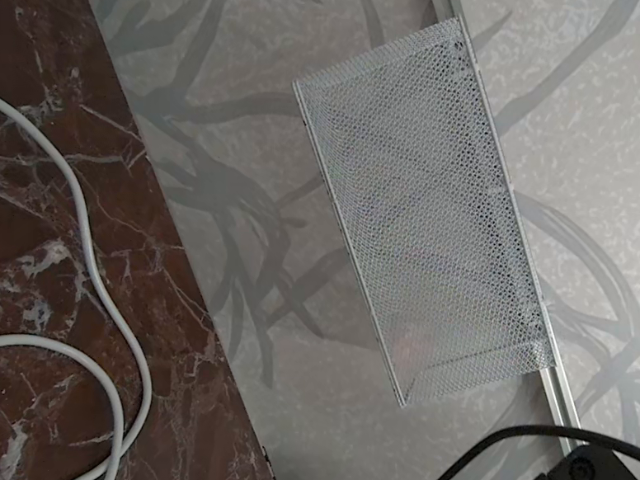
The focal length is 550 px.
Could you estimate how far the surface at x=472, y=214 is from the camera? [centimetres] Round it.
About 63 centimeters.
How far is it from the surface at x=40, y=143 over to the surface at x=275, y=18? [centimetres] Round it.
I get 31 centimeters.
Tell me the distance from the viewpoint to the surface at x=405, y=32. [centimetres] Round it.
Somewhere near 65 centimeters.
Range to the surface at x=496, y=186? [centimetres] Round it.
Looks like 60 centimeters.
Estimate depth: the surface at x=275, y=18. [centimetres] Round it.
Approximately 69 centimeters.
